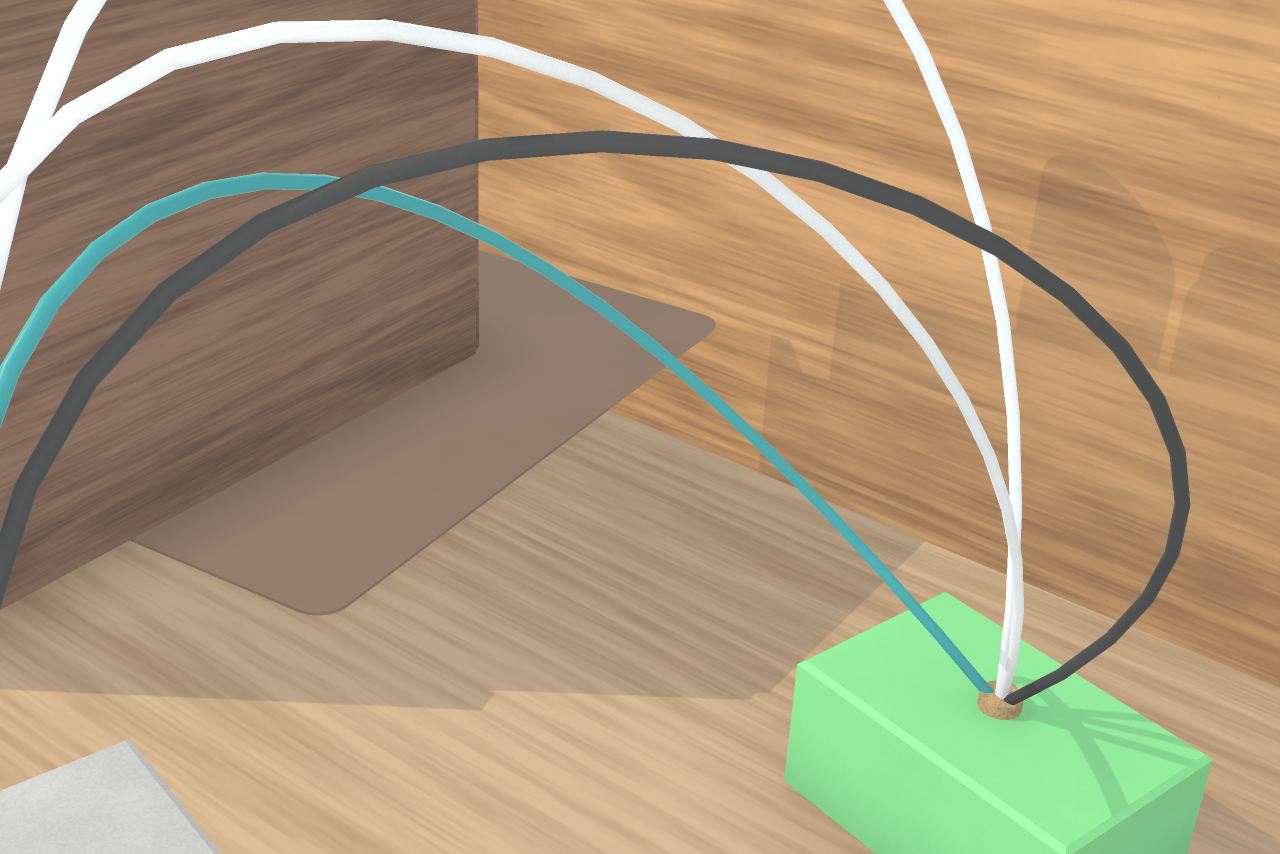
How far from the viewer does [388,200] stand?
410 millimetres

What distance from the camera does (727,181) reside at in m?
1.179

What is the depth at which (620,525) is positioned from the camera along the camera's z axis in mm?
743

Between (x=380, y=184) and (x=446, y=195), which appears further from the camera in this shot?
(x=446, y=195)

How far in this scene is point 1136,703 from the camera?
647 mm

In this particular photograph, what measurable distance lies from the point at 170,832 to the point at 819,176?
0.185 m

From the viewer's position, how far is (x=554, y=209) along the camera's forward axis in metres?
1.293

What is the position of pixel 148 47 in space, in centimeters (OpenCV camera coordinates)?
(-18.9, -14.6, 63.8)

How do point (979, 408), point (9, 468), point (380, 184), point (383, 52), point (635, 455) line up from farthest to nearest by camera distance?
point (979, 408) → point (635, 455) → point (383, 52) → point (9, 468) → point (380, 184)

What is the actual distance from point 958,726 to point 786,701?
0.355 feet

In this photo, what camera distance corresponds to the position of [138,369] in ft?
2.250

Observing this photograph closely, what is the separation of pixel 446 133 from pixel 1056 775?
1.443 ft

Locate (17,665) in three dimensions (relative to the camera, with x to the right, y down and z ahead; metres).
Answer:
(-0.239, 0.092, 0.636)

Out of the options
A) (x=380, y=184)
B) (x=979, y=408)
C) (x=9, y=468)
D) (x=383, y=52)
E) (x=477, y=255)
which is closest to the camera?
(x=380, y=184)

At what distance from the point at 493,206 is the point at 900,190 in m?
1.036

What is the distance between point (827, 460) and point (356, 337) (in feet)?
1.660

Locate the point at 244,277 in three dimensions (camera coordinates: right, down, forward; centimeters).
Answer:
(-17.2, -6.5, 72.0)

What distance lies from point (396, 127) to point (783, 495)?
249 millimetres

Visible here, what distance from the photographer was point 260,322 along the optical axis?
29.03 inches

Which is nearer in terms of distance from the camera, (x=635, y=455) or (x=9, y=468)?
(x=9, y=468)

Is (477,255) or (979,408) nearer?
(477,255)

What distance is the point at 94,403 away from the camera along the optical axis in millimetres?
672

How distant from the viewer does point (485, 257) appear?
994mm
